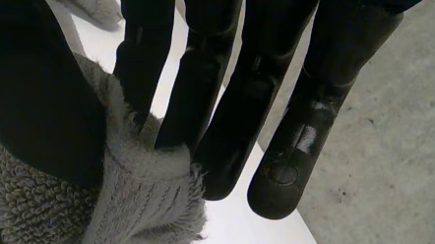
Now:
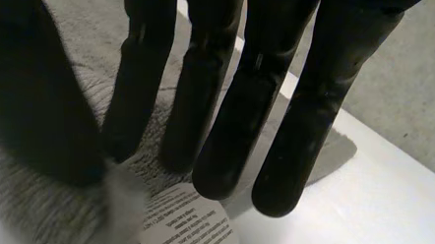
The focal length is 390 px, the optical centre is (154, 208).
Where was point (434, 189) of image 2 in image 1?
out of view
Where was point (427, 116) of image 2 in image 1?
out of view
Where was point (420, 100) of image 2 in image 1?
out of view
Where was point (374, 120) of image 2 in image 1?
out of view
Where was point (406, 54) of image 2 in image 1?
out of view
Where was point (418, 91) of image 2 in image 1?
out of view
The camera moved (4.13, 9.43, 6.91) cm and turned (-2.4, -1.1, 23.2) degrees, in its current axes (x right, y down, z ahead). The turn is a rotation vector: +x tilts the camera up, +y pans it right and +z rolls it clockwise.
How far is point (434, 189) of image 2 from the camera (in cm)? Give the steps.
In image 1: out of view, so can't triangulate
Depth by eye ≈ 47.4 cm
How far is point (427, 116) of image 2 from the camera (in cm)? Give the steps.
In image 1: out of view, so can't triangulate
Depth by eye ≈ 50.9 cm
